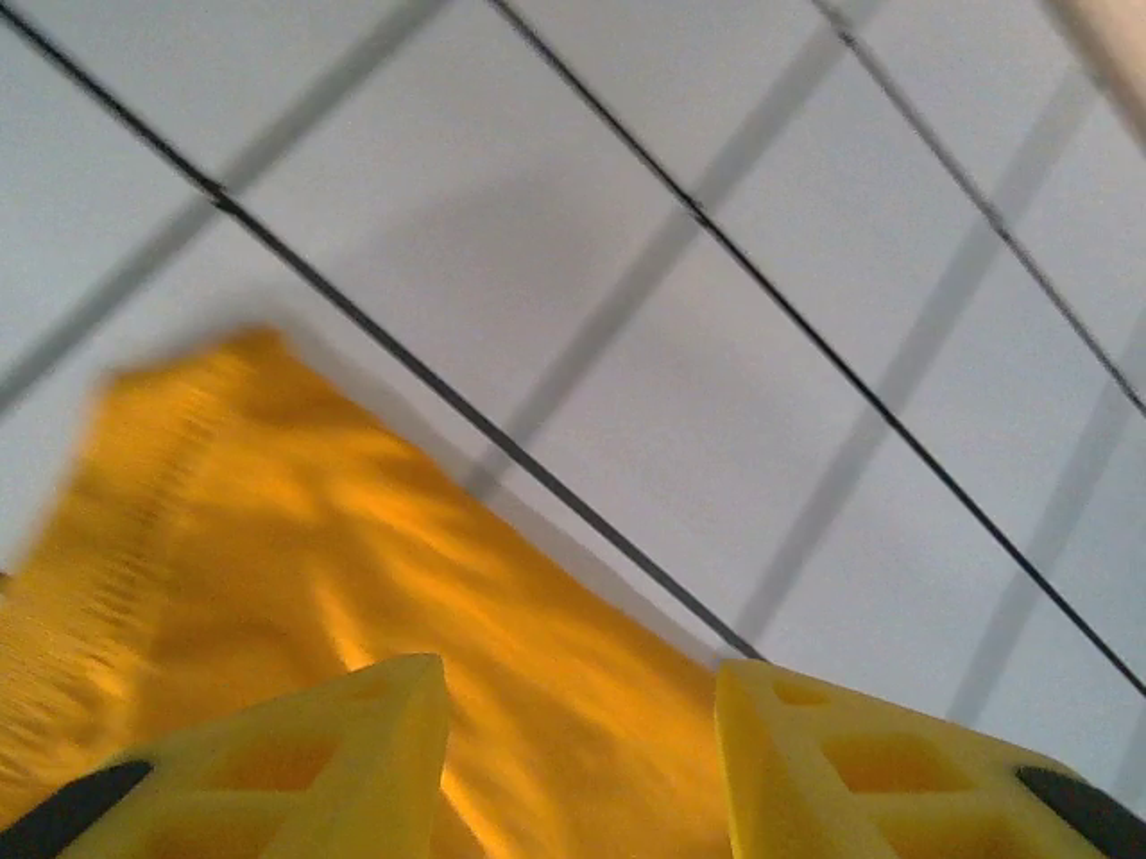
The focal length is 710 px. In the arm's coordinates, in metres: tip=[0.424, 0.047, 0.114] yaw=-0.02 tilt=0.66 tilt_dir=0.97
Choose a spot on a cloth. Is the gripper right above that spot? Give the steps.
Cloth: at (248, 544)
Where the gripper would land: (430, 594)
Offset right in the image: about -0.043 m
Offset up in the image: about 0.013 m
Image right, in the arm's axes = (cos(yaw), sin(yaw)) = (cos(-0.02), sin(-0.02)) = (1.000, -0.020)
Image up, in the arm's axes = (-sin(yaw), cos(yaw)) = (0.020, 1.000)
Move = offset right * image right + offset up * image up = -0.043 * (1.000, -0.020) + 0.013 * (0.020, 1.000) = (-0.043, 0.014) m
Goal = tip + move = (0.424, 0.047) + (-0.043, 0.014) = (0.381, 0.061) m
Length of the move = sqrt((-0.043)^2 + 0.014^2) = 0.045 m
Lined up (within 0.02 m)? 0.045 >= 0.02, so no
